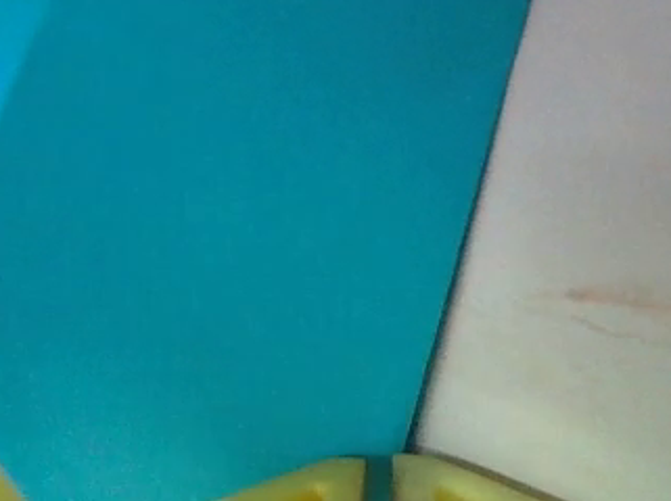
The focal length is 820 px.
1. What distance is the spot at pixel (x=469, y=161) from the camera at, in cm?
7.0
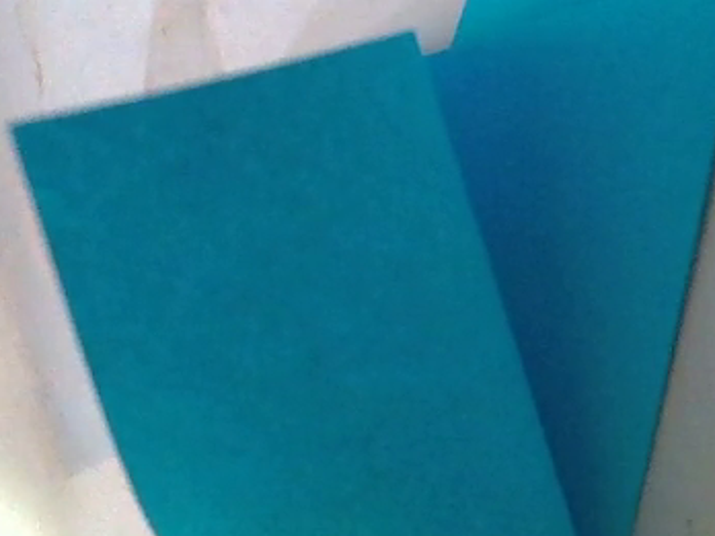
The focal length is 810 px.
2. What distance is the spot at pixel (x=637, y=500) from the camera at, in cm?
5.8
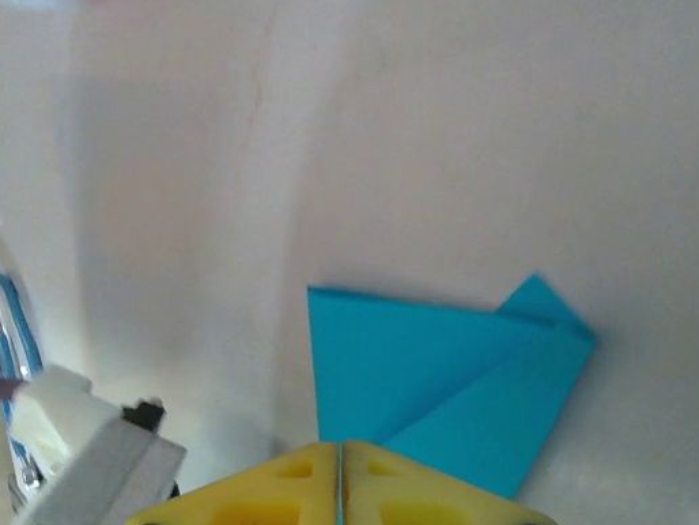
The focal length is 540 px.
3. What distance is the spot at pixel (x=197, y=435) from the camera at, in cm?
24.4
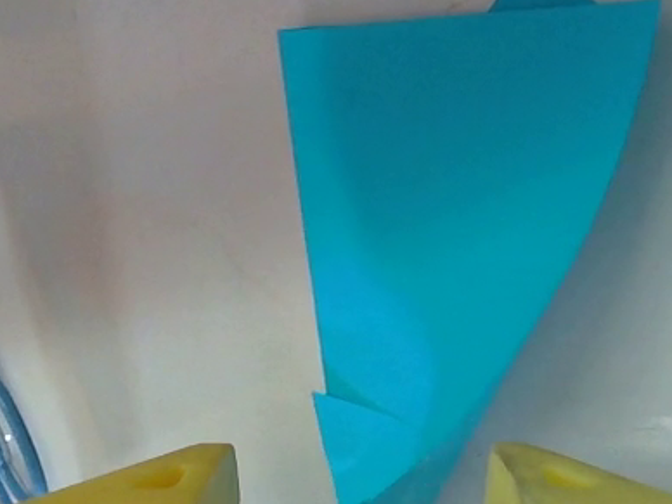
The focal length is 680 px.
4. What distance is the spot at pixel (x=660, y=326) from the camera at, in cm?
12.1
